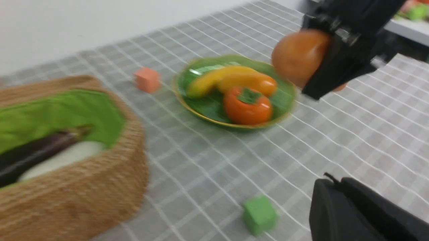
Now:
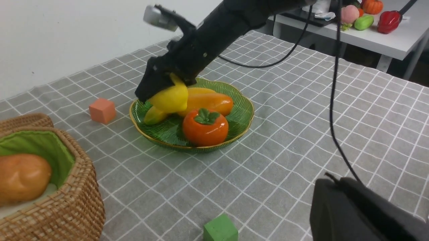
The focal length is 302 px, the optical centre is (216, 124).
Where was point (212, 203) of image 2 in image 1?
[251, 183]
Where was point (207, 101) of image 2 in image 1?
[249, 80]
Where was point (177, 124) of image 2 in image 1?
[218, 100]
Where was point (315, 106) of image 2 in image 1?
[362, 99]
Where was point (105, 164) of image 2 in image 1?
[148, 131]
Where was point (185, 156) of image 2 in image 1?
[225, 133]
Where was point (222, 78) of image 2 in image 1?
[265, 58]
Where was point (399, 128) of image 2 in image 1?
out of view
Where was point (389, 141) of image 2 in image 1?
out of view
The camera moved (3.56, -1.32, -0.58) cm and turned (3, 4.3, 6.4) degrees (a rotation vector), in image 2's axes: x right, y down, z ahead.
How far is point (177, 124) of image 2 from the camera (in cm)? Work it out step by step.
In image 1: (218, 100)
Lens distortion: small
Corrected for the turn = (218, 100) rotated by (-3, -4.3, -6.4) degrees = (194, 117)
Parallax in x = 194 − 177 = 17 px
Pixels from centre = 194 − 216 = -22 px
Depth = (focal length × move right − pixels from centre × move ahead) / parallax = (302 × 3.56 − (-22) × (-0.58)) / 17 = (1075.12 − 12.76) / 17 = 1062.36 / 17 = 62.5 cm
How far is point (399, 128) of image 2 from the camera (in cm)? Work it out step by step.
In image 1: out of view, so can't triangulate
Estimated depth ≈ 65.4 cm
